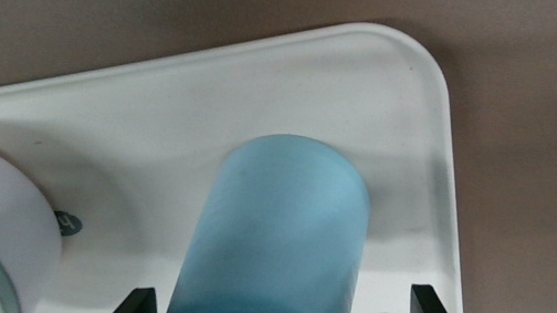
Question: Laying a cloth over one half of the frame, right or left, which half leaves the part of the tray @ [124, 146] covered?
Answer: left

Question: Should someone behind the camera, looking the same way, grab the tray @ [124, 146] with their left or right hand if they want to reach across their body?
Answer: right

